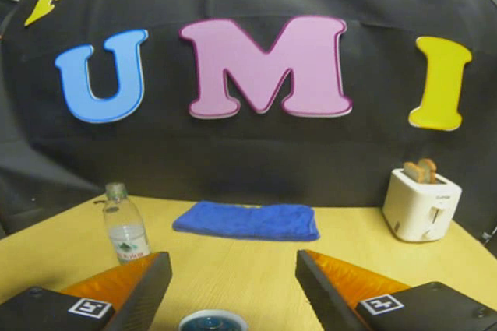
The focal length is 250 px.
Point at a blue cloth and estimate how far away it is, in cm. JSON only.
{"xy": [282, 223], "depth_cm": 56.8}
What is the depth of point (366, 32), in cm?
45.4
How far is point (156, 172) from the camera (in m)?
0.74
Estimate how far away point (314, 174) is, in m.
0.63
